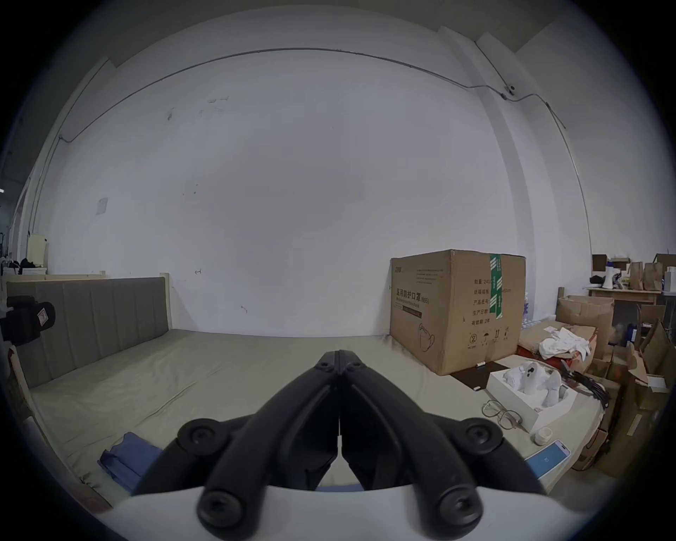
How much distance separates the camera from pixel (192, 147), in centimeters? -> 107.8 centimeters or so.
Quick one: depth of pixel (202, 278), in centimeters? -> It's about 110.6 centimeters away.
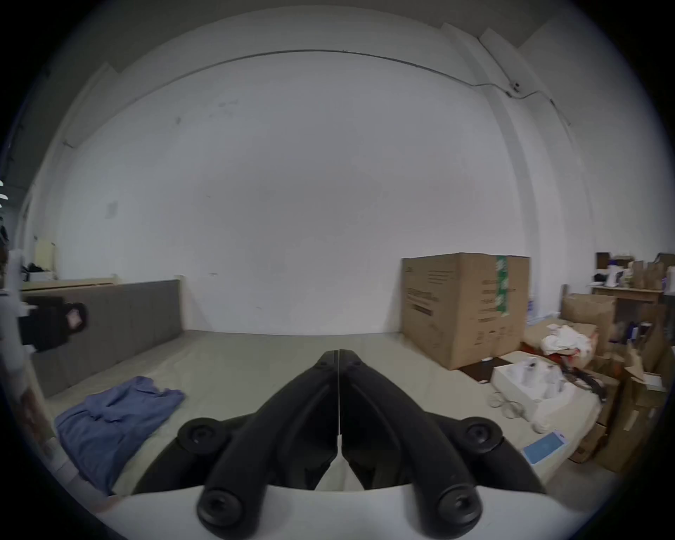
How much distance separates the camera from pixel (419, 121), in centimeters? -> 127.7 centimeters or so.
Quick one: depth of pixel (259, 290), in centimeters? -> It's about 120.6 centimeters away.
